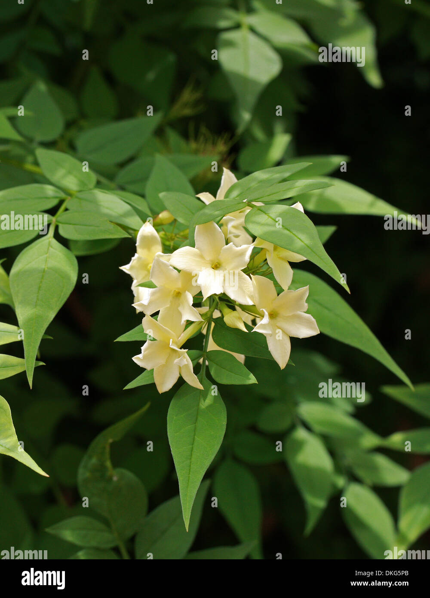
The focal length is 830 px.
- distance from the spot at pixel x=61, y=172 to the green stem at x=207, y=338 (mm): 87
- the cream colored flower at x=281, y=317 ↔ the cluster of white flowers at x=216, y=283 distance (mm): 23
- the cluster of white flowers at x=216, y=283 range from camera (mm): 234
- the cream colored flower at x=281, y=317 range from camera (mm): 243
